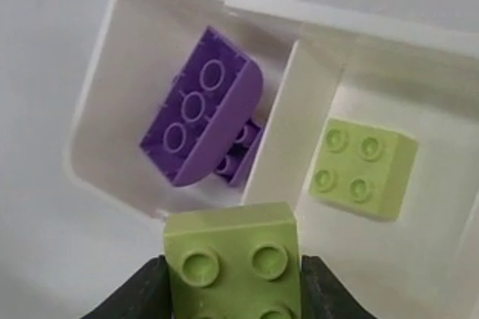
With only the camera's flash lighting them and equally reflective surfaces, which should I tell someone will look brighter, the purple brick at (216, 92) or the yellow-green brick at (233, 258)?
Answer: the yellow-green brick
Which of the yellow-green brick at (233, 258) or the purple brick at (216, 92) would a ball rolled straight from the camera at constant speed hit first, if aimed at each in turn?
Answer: the yellow-green brick
